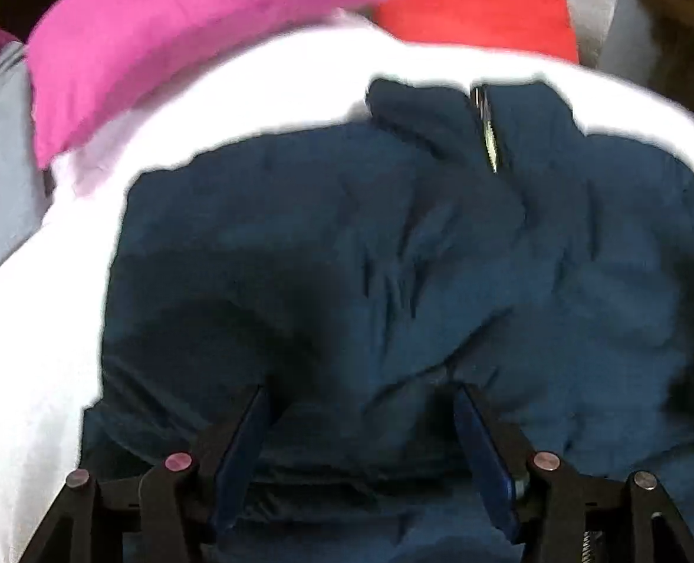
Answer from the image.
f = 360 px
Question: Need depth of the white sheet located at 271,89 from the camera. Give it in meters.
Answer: 0.314m

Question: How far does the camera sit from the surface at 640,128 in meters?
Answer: 0.316m

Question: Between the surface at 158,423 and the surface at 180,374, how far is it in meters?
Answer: 0.021m

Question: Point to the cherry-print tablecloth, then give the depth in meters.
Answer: This photo doesn't show any cherry-print tablecloth.

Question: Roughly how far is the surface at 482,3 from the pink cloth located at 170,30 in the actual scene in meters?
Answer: 0.501m

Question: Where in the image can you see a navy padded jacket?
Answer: 418,277

